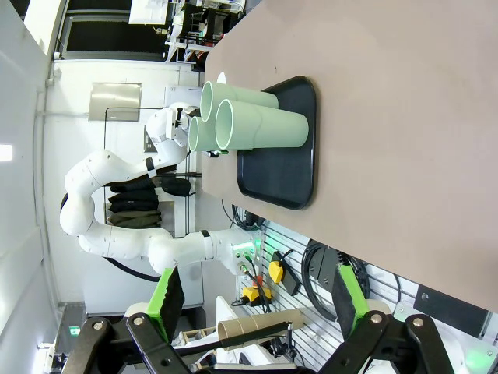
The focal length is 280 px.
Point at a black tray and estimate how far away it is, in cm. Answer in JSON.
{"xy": [275, 175], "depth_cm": 63.3}
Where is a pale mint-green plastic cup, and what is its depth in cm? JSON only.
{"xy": [246, 126], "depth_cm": 44.9}
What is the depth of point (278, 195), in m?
0.621
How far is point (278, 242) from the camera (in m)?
0.911
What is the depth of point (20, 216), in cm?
277.5
